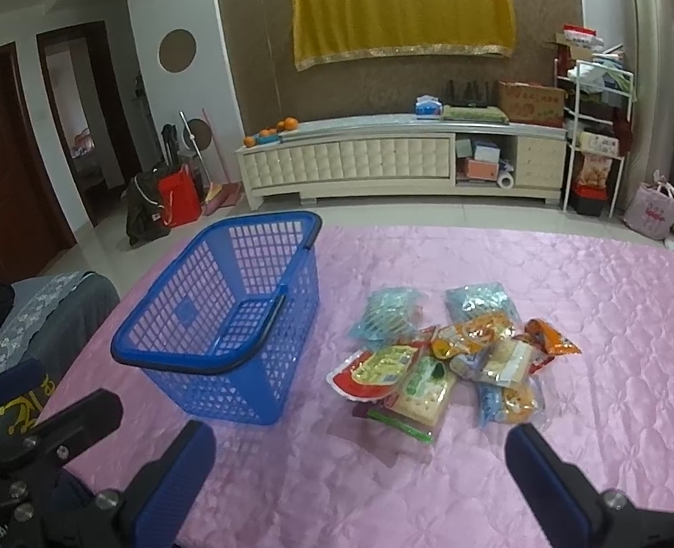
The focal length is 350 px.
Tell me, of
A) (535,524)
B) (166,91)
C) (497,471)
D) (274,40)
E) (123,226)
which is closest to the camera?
(535,524)

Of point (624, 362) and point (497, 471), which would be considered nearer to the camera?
point (497, 471)

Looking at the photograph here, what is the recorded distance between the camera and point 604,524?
0.148ft

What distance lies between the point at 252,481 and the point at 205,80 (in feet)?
7.162

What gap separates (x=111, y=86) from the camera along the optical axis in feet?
8.373

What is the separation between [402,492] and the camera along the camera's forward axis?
25.0 centimetres

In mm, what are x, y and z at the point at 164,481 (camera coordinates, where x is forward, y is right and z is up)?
(71, -46, -52)

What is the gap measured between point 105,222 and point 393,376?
10.203ft

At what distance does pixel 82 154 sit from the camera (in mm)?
3053

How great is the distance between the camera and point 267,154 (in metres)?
1.715

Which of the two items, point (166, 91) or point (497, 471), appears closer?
point (497, 471)

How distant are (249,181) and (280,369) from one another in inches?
65.91

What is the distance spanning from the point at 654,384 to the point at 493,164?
1467 mm

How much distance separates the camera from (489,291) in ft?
1.318

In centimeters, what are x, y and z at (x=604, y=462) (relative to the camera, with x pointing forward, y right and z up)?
(21.8, 24.9, -16.6)

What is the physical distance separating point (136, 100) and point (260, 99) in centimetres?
176.6

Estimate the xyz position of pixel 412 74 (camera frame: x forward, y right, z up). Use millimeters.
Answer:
(1619, 377, 1077)

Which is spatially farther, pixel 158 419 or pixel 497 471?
pixel 158 419

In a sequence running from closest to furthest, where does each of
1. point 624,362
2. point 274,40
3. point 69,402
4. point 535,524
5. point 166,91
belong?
point 535,524 → point 624,362 → point 69,402 → point 274,40 → point 166,91

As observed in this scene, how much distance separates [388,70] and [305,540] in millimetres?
1945

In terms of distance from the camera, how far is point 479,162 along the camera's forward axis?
153.5cm

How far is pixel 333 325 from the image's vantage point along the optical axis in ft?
1.449

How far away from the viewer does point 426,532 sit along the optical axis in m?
0.216
